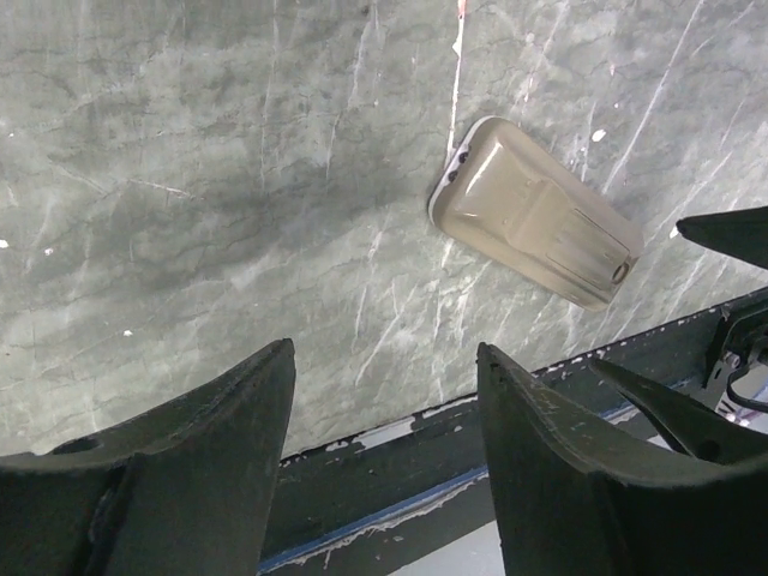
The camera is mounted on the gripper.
> Give the horizontal offset in the image from the fingertips to the small beige cover near x=510, y=204.
Right 46mm.
> How far is it, along the gripper's heading, from the fingertips to the small beige cover near x=510, y=204?
72mm.
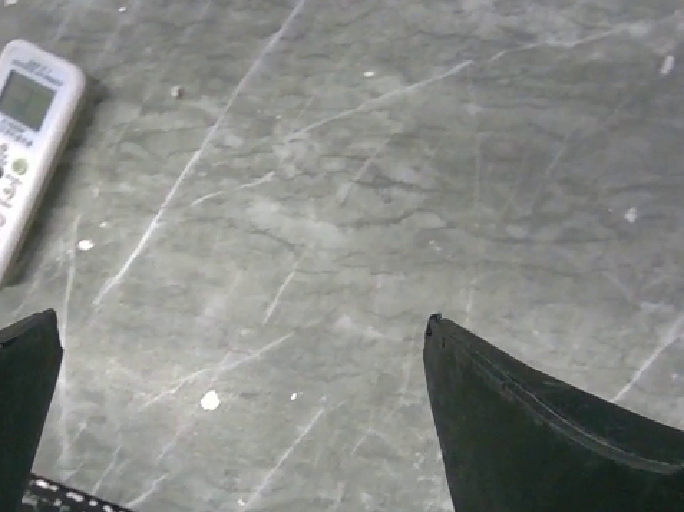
> Give the horizontal offset in the image from the fingertips to the remote control near x=25, y=116.
Left 116mm.
> How far is it, along the gripper's heading, from the fingertips to the remote control near x=25, y=116?
174mm.
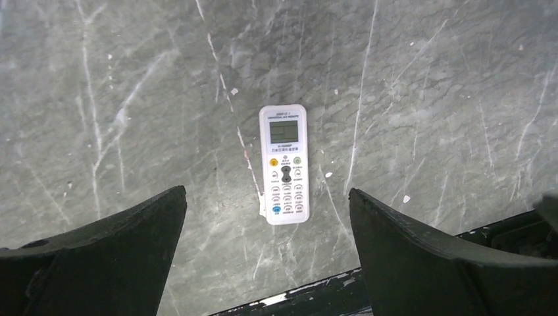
> Give the horizontal offset in the image from the fingertips to the remote control near x=283, y=136.
Right 11mm.
> How far is it, along the gripper's heading, from the fingertips to the remote control near x=283, y=136?
125mm.
